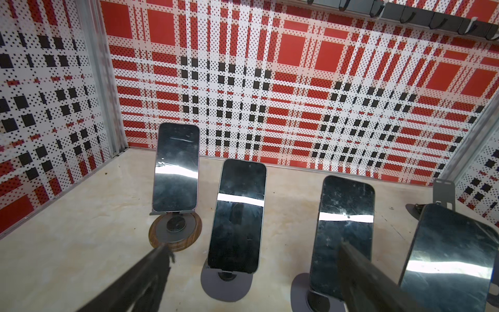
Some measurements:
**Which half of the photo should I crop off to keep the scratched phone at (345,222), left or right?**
left

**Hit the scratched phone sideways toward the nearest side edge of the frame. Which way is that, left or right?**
right

